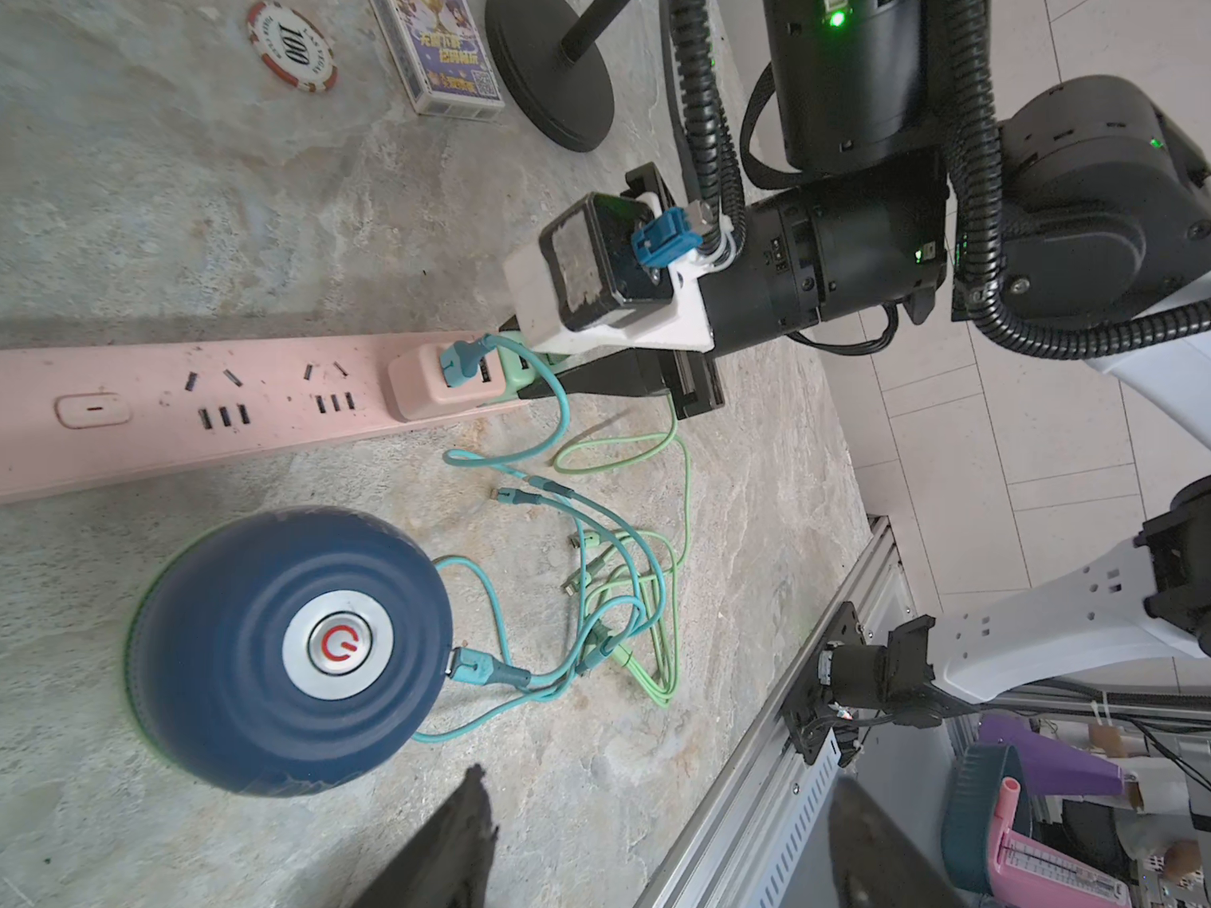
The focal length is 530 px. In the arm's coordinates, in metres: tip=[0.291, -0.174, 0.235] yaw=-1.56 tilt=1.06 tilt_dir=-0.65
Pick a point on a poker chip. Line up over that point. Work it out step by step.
Poker chip: at (288, 41)
Going straight down, the gripper lands at: (402, 741)
Error right in the image ≈ -0.060 m
Error up in the image ≈ 0.313 m
Image right, in the arm's axes = (cos(yaw), sin(yaw)) = (cos(-1.56), sin(-1.56)) = (0.011, -1.000)
Image up, in the arm's axes = (-sin(yaw), cos(yaw)) = (1.000, 0.011)
Move = error right × image right + error up × image up = -0.060 × (0.011, -1.000) + 0.313 × (1.000, 0.011) = (0.312, 0.063) m
New position = tip + move = (0.291, -0.174) + (0.312, 0.063) = (0.603, -0.111) m
Length of the move = √(0.312² + 0.063²) = 0.318 m
Already lined up (within 0.02 m)? 0.318 ≥ 0.02, so no
